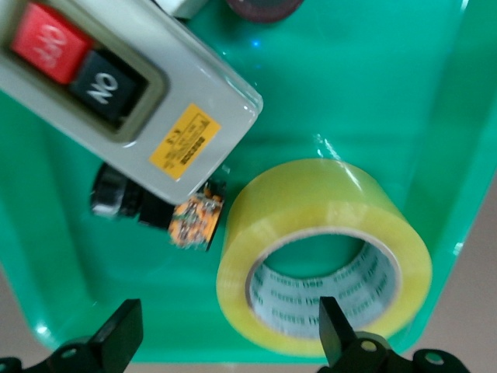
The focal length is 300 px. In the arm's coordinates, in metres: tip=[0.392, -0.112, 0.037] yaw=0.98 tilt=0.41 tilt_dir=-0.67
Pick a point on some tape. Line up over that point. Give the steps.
Tape: pixel (306, 198)
Where the gripper would land: (232, 303)
Error right in the picture ≈ 0.036 m
Error up in the picture ≈ 0.064 m
Picture right, in the arm's axes = (cos(yaw), sin(yaw)) = (cos(0.98), sin(0.98)) = (0.557, 0.830)
Picture up, in the arm's axes = (-sin(yaw), cos(yaw)) = (-0.830, 0.557)
Move = error right * picture right + error up * picture up = 0.036 * (0.557, 0.830) + 0.064 * (-0.830, 0.557) = (-0.033, 0.066) m
New position = tip + move = (0.392, -0.112) + (-0.033, 0.066) = (0.359, -0.046) m
Length of the move = sqrt((-0.033)^2 + 0.066^2) = 0.074 m
Lined up before moving (within 0.02 m)? 0.074 >= 0.02, so no
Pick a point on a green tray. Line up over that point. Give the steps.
Green tray: pixel (382, 85)
Where the gripper would land: (232, 303)
Error right in the picture ≈ 0.078 m
Error up in the picture ≈ 0.106 m
Picture right, in the arm's axes = (cos(yaw), sin(yaw)) = (cos(0.98), sin(0.98)) = (0.557, 0.830)
Picture up, in the arm's axes = (-sin(yaw), cos(yaw)) = (-0.830, 0.557)
Move = error right * picture right + error up * picture up = 0.078 * (0.557, 0.830) + 0.106 * (-0.830, 0.557) = (-0.045, 0.124) m
New position = tip + move = (0.392, -0.112) + (-0.045, 0.124) = (0.347, 0.012) m
Length of the move = sqrt((-0.045)^2 + 0.124^2) = 0.132 m
Lined up before moving (within 0.02 m)? 0.132 >= 0.02, so no
